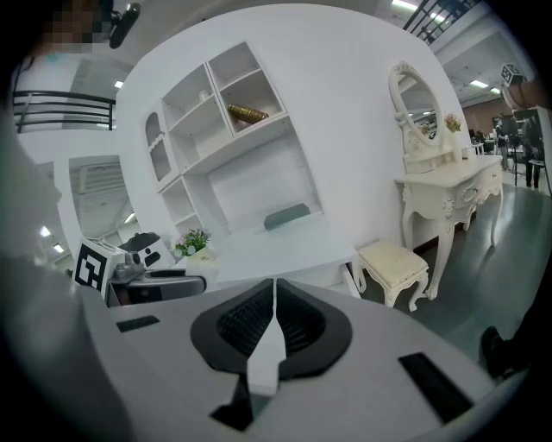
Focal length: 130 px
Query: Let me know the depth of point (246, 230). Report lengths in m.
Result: 0.898
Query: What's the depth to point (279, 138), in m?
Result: 0.760
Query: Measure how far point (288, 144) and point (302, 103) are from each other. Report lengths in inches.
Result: 11.6
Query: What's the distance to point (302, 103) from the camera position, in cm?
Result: 66.2
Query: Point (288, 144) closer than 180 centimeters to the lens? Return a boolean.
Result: True
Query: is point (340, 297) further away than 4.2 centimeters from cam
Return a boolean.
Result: True
